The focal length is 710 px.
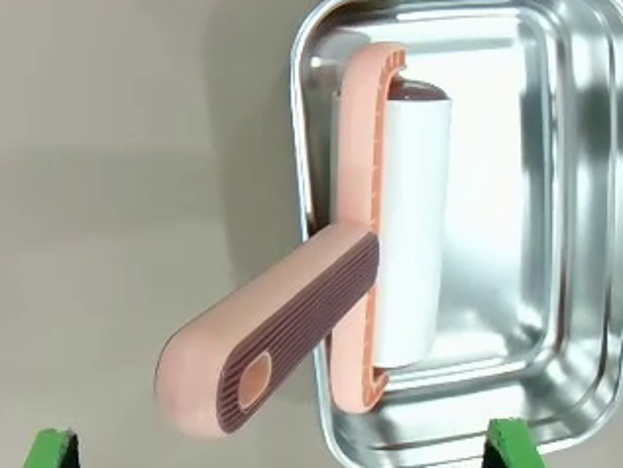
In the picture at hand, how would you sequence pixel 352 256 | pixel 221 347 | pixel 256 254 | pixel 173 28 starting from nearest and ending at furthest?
pixel 221 347 < pixel 352 256 < pixel 173 28 < pixel 256 254

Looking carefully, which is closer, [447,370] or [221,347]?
[221,347]

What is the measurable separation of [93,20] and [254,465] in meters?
0.21

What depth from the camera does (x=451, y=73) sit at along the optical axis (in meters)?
0.28

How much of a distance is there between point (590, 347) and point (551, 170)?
0.08 m

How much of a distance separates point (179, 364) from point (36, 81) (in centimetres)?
17.2

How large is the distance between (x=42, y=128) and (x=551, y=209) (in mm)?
217

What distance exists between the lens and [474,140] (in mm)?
292

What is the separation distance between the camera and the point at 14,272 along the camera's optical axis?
28.4 cm

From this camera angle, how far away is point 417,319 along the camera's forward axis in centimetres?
26.3

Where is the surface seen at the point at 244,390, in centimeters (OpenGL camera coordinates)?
(-1.4, -3.3, -15.0)

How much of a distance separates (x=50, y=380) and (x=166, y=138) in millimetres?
121

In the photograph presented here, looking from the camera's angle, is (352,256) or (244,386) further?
(352,256)

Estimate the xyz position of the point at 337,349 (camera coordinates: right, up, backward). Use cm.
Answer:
(0.9, -4.1, -25.1)

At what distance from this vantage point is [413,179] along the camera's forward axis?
0.25m

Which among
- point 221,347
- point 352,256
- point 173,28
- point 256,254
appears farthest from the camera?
point 256,254

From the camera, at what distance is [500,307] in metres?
0.32

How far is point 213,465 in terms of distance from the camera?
0.32m

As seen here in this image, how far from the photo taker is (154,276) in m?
0.29

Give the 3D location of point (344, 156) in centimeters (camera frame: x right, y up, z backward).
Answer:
(1.1, 2.5, -23.1)

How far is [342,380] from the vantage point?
0.835ft

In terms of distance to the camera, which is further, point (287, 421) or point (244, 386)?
point (287, 421)

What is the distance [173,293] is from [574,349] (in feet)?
0.58
